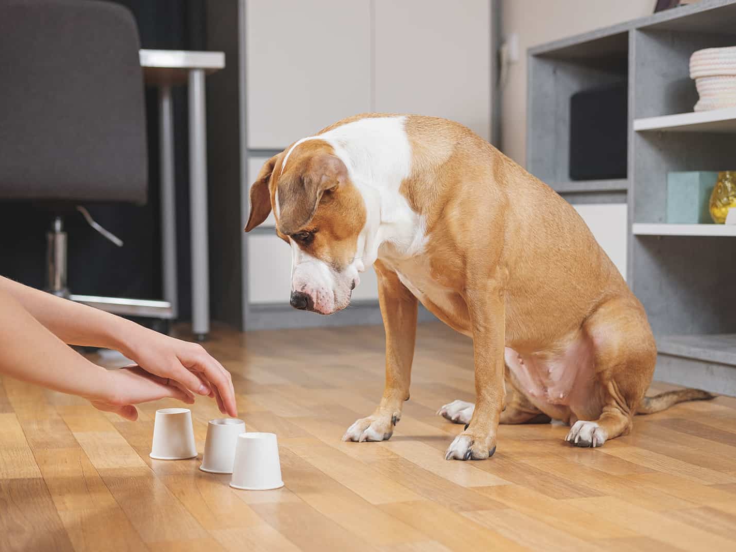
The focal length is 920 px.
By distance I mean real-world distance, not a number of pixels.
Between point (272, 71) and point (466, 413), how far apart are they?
2.34m

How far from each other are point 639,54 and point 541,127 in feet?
2.11

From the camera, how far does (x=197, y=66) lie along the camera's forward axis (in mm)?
3456

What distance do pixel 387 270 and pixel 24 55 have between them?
1796mm

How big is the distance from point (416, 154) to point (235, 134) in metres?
2.43

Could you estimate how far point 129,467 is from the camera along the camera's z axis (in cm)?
160

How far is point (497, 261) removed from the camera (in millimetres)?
1751

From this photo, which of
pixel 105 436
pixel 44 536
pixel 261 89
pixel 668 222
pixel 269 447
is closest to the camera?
pixel 44 536

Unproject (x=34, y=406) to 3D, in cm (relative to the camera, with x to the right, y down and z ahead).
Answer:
(-81, 32, 221)

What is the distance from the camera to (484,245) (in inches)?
67.7

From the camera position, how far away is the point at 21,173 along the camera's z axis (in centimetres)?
305

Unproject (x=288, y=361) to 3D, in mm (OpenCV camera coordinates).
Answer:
(-263, 283, 3014)

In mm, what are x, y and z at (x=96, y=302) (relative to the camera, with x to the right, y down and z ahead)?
(-982, 95, 3303)

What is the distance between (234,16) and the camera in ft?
13.0

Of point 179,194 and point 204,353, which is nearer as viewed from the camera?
point 204,353

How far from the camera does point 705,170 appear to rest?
112 inches

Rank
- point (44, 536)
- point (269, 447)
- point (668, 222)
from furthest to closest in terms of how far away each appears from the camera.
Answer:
point (668, 222) → point (269, 447) → point (44, 536)

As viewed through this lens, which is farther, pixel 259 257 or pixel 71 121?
pixel 259 257

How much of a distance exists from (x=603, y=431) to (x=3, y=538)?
1.14 meters

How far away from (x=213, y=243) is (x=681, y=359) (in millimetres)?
2544

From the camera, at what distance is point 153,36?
4.39 meters

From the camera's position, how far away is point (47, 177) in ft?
10.1

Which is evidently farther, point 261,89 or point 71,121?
point 261,89
